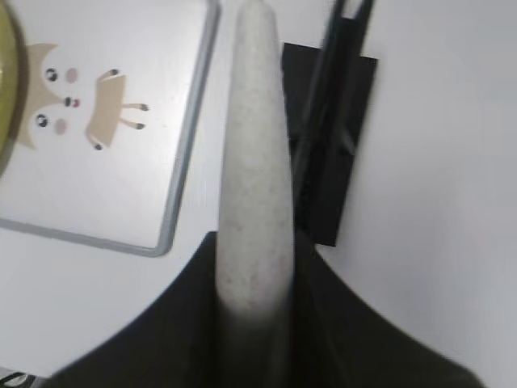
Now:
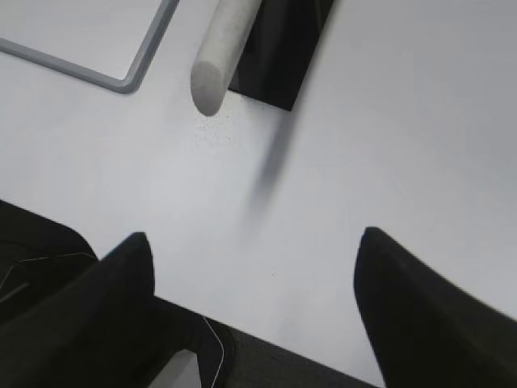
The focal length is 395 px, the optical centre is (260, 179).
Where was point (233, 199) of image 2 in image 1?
hidden
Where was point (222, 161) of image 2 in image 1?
hidden
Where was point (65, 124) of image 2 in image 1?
[104, 296]
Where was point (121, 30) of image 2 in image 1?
[135, 189]
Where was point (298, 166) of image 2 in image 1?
hidden
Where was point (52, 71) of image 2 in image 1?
[75, 243]
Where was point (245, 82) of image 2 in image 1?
hidden
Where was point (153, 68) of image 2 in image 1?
[178, 221]
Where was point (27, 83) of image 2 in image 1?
[54, 260]
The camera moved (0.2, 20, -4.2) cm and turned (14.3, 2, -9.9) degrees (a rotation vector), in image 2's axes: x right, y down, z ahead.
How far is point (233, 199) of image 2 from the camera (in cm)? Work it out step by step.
Match in image 1: hidden, so can't triangulate
Depth ~ 32.8 cm
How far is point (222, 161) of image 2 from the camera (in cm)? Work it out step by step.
Match in image 1: hidden, so can't triangulate
Depth ~ 33.5 cm
